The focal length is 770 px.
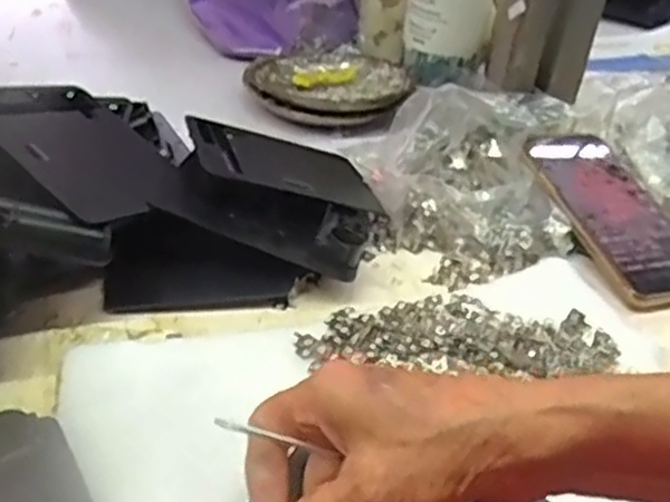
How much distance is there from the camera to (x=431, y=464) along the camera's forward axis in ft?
0.883

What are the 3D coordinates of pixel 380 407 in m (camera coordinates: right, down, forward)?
(0.016, 0.058, 0.284)

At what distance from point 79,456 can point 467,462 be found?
0.182 meters

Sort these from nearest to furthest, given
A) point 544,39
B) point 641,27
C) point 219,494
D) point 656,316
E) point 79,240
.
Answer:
point 219,494 < point 79,240 < point 656,316 < point 544,39 < point 641,27

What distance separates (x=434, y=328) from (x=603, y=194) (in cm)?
18.9

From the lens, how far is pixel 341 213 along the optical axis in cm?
50.6

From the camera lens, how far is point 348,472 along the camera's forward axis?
28.2 centimetres

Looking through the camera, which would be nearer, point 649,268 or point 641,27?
point 649,268

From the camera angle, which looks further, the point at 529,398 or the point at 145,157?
the point at 145,157

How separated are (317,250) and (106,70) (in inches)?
15.96

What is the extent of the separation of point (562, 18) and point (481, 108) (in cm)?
12.0

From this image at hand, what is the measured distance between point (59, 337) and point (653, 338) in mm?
346

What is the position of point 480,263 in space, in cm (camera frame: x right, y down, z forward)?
(9.6, 0.8, 51.4)

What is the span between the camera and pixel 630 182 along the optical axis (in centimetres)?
56.3

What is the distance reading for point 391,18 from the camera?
725 millimetres

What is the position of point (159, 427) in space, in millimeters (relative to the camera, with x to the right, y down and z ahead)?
(-85, 86, 370)

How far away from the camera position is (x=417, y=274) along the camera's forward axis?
19.73 inches

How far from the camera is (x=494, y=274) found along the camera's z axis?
510 mm

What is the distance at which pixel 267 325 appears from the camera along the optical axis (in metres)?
0.450

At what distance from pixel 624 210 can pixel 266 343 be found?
274mm

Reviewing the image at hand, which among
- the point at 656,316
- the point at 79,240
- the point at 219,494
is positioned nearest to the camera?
the point at 219,494

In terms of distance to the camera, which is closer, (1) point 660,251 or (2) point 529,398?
(2) point 529,398

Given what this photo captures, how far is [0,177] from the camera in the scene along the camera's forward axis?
17.71 inches
